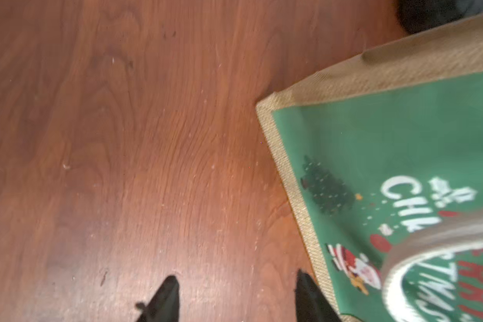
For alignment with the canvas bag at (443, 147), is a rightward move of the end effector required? yep
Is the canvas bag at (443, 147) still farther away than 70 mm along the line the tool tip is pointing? nope
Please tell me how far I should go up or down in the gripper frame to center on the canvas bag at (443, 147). 20 mm up
